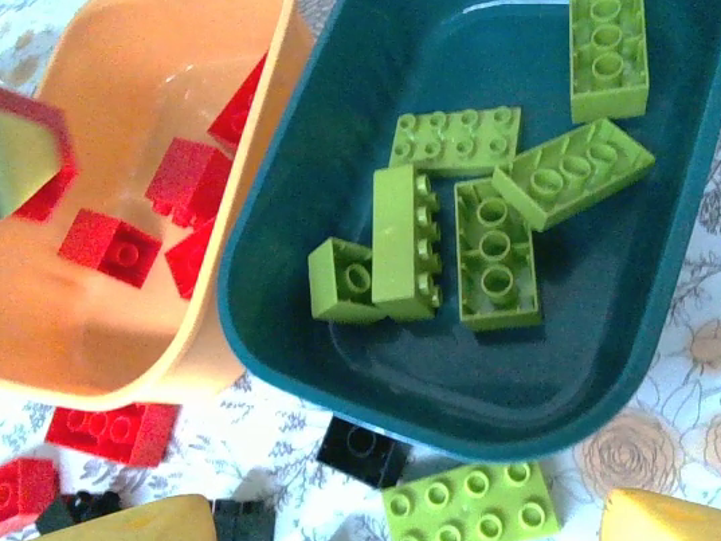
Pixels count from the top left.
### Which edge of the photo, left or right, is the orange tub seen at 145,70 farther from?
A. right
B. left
A.

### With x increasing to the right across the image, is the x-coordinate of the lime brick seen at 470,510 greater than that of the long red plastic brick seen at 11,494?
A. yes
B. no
A.

